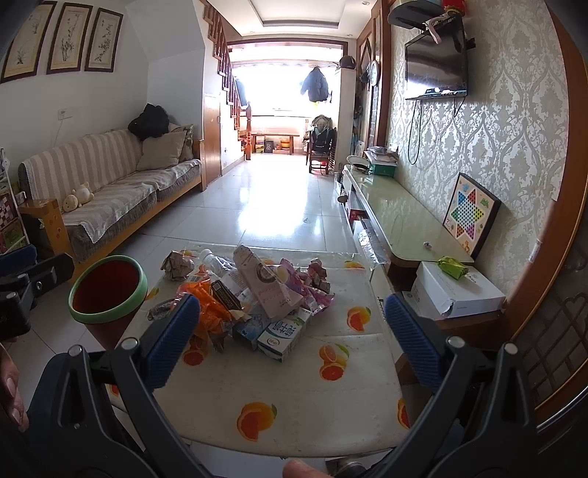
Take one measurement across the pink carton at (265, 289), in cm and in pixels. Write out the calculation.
Real size ≈ 14.3 cm
Endpoints: (233, 260), (290, 312)
Size in pixels = √((290 − 233)² + (312 − 260)²) = 77 px
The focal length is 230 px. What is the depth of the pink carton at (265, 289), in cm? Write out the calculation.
Depth = focal length × real size ÷ size in pixels = 230 × 14.3 ÷ 77 = 42.7 cm
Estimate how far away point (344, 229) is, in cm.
174.8
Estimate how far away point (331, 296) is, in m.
0.44
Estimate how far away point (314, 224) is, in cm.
179.4
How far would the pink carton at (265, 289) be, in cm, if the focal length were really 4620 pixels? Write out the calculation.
Depth = focal length × real size ÷ size in pixels = 4620 × 14.3 ÷ 77 = 858.0 cm
